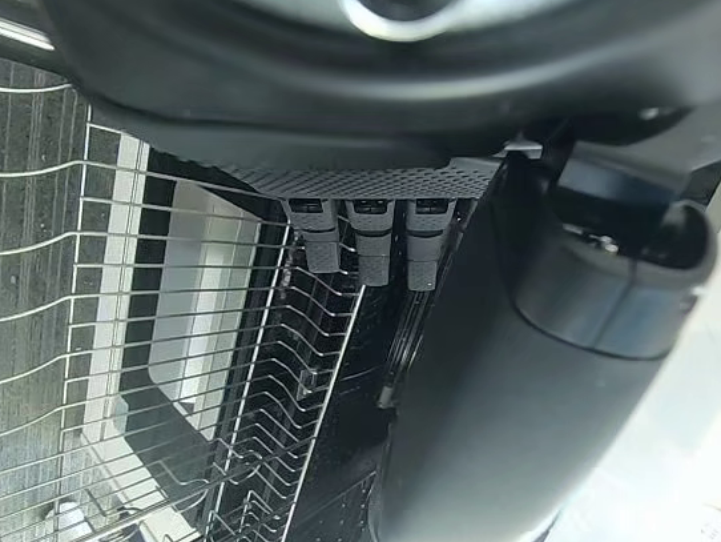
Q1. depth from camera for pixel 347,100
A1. 54 millimeters

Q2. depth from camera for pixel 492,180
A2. 61 millimeters

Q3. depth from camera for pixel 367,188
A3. 113 millimeters

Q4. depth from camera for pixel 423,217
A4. 147 millimeters

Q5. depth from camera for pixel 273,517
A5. 446 millimeters

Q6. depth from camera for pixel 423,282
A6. 180 millimeters

